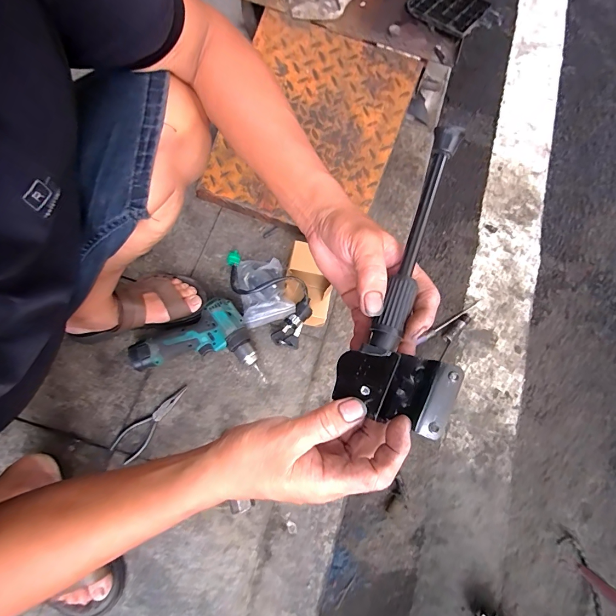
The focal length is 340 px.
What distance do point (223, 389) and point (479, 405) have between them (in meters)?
0.53

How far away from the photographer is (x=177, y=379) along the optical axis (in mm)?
648

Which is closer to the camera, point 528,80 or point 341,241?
point 341,241

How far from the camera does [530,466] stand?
690mm

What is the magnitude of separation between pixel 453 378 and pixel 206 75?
35.7cm

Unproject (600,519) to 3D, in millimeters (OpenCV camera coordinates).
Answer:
(567, 409, 666)

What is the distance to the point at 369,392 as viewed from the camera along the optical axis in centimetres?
26.2

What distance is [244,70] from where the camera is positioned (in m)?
0.34

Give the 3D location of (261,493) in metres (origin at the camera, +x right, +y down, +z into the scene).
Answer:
(-0.033, 0.131, 0.243)

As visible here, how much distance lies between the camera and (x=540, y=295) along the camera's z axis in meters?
0.80

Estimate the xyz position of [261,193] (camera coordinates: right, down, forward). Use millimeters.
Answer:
(-100, -244, 735)

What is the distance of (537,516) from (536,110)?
1.01 m

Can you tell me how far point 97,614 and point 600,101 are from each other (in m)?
1.63

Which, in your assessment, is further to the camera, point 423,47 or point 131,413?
point 423,47

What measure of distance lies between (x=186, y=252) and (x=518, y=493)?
0.82 m

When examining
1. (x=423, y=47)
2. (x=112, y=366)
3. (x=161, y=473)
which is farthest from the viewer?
(x=423, y=47)

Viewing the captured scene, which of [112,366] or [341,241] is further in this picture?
[112,366]

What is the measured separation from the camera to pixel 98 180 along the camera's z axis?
33.8cm

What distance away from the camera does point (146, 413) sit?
0.63m

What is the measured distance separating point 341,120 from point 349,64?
0.12 m

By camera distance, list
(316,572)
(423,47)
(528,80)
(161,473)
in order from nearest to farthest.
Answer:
1. (161,473)
2. (316,572)
3. (423,47)
4. (528,80)

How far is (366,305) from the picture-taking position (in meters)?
0.27

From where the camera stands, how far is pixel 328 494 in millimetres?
238
